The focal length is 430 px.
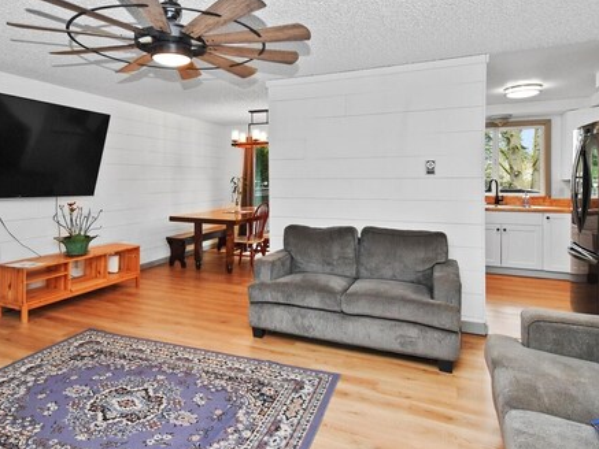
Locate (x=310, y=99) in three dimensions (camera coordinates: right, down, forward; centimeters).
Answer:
(9, -128, 443)

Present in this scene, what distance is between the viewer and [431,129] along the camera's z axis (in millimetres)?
4050

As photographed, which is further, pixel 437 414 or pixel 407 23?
pixel 407 23

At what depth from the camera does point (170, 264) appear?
6.39m

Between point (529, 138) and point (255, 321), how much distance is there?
17.0 feet

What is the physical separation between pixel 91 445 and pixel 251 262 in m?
4.35

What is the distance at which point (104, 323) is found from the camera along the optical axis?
380 cm

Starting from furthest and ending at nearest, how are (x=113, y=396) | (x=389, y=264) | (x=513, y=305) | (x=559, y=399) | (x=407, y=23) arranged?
(x=513, y=305) > (x=389, y=264) > (x=407, y=23) > (x=113, y=396) > (x=559, y=399)

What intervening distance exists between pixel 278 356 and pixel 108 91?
3.68 meters

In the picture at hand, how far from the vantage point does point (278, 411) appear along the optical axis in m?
2.46

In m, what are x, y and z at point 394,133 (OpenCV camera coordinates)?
(0.87, -0.86, 4.18)

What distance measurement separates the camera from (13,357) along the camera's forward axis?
116 inches

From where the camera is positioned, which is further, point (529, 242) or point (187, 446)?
point (529, 242)

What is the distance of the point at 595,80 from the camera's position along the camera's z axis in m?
4.86

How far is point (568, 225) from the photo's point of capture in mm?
5867

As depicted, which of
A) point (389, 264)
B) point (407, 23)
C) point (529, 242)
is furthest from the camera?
point (529, 242)

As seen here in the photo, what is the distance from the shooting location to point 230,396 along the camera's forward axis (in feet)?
8.51

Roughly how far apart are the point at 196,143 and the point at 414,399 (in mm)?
5820

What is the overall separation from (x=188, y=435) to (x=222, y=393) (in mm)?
458

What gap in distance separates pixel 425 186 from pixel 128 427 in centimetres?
315

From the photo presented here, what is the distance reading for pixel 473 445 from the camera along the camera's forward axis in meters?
2.25

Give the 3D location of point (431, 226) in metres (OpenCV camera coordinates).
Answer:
(1.19, 0.02, 4.13)
